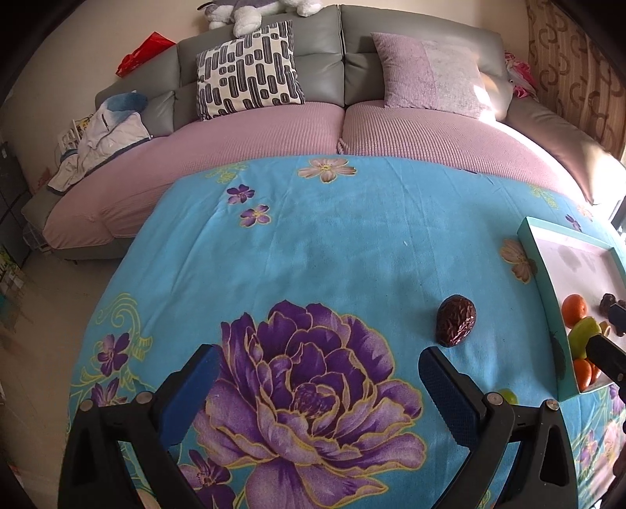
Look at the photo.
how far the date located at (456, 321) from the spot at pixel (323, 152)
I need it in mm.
423 millimetres.
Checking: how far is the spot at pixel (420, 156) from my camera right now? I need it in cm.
39.5 centimetres.
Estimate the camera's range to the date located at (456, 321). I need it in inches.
6.5 inches.
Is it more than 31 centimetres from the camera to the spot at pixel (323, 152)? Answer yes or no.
Yes.
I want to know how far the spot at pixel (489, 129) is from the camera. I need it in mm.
473 millimetres.
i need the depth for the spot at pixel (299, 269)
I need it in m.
0.237 metres.
